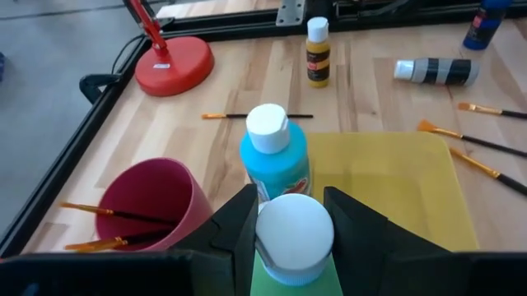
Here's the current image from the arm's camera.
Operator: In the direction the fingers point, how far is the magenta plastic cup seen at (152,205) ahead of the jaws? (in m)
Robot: 0.108m
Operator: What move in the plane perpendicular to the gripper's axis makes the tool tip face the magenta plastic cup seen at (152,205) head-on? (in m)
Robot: left: 0.111m / down: 0.071m
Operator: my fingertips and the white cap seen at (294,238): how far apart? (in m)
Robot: 0.024m
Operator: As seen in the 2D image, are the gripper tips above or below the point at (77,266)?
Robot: above
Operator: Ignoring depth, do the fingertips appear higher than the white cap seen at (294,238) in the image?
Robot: yes
